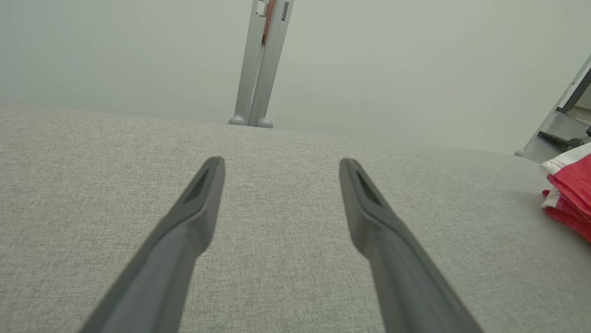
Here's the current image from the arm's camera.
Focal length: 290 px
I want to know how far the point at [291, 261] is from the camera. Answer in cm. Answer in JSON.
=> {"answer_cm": 20}
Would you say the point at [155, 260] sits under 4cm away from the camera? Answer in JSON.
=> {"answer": false}
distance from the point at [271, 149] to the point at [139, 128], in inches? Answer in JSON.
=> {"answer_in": 6}
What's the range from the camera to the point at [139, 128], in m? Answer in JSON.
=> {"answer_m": 0.30}
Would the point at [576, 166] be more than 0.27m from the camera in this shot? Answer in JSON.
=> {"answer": true}
